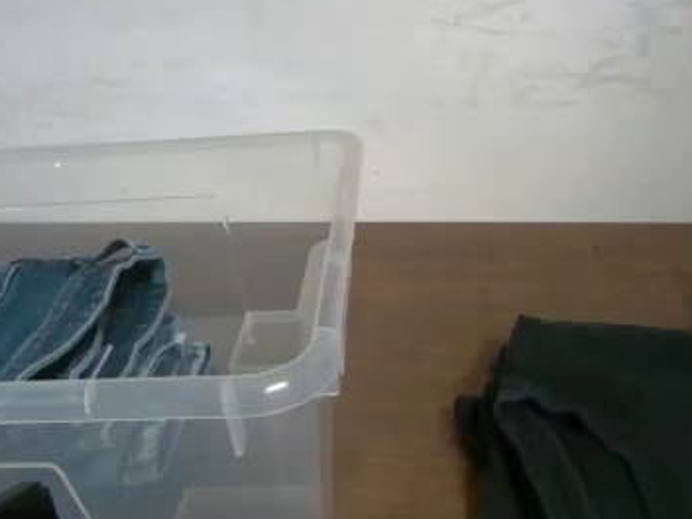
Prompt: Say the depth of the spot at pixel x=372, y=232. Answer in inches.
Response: 24.1 inches

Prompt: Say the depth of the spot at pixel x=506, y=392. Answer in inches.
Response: 12.4 inches

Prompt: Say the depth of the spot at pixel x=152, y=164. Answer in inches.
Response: 17.3 inches

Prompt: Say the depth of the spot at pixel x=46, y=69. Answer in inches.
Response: 24.5 inches

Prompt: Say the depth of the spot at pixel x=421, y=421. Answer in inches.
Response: 14.5 inches

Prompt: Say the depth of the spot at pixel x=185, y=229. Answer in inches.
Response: 17.9 inches

